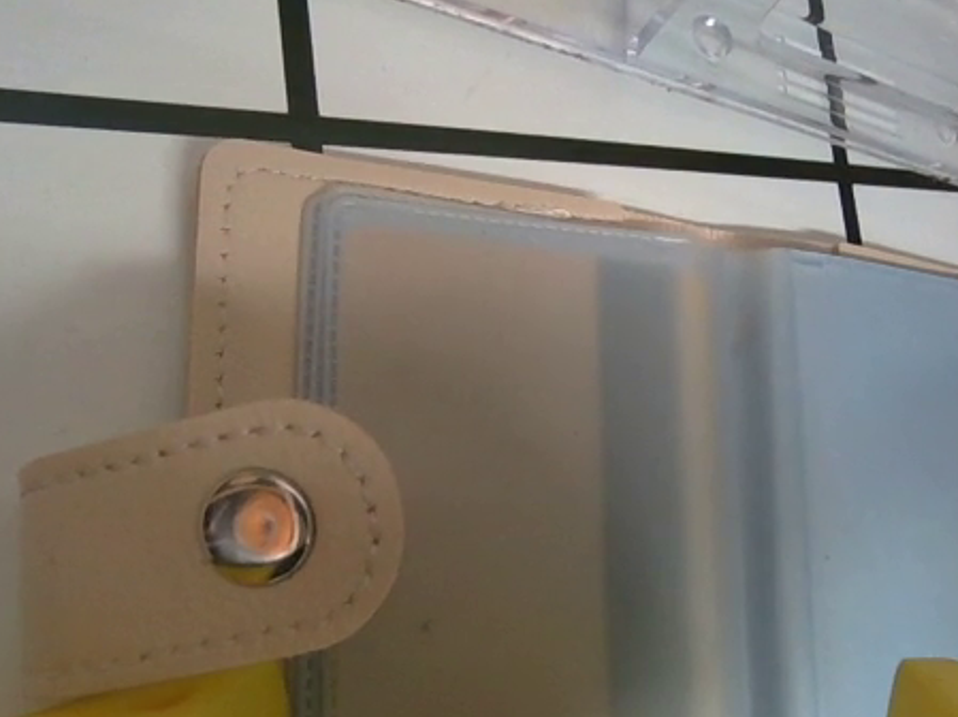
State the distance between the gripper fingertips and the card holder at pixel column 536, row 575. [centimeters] About 2.1 centimetres
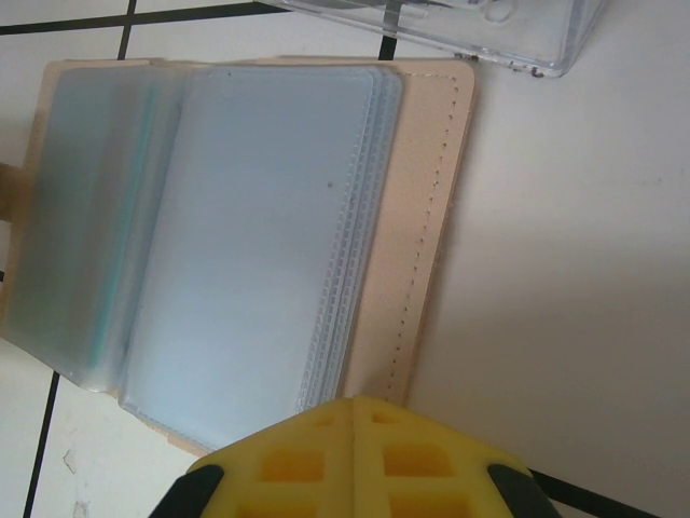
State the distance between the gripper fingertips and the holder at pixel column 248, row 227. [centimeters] About 5.3 centimetres
